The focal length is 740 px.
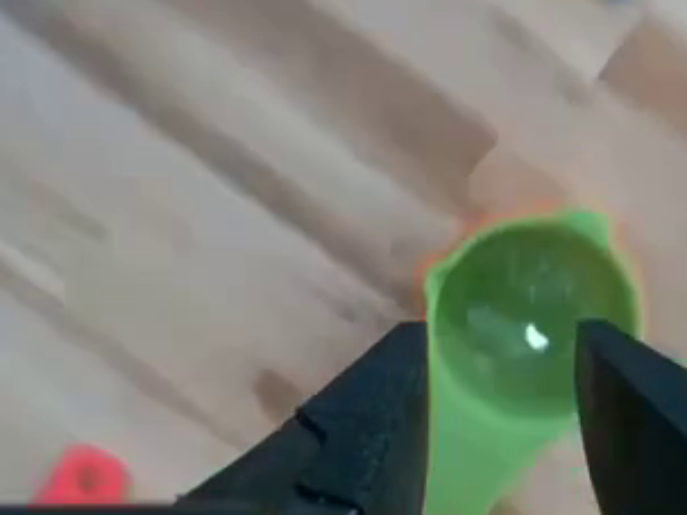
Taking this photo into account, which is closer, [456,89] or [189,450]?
[456,89]

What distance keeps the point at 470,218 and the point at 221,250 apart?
112 mm

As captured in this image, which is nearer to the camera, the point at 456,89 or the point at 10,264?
the point at 456,89

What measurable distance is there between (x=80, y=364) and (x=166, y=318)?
1.77 inches

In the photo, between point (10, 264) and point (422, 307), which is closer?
point (422, 307)

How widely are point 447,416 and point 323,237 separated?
0.339ft

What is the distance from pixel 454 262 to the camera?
0.912 feet

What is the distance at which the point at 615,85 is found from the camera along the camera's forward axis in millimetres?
308

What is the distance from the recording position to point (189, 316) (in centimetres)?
34.4

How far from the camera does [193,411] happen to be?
0.348 m

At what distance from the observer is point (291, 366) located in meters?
0.340

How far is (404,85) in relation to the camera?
32.1 cm

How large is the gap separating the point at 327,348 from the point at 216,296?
0.181 ft

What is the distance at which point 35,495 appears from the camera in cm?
36.1

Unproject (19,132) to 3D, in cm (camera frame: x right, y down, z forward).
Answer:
(-14.3, -5.6, 34.6)

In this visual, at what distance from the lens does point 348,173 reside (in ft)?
1.076

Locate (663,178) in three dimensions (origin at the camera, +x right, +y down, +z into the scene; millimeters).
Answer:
(141, -35, 309)

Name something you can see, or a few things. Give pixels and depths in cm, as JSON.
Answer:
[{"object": "green cup", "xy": [529, 305], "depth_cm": 28.7}]
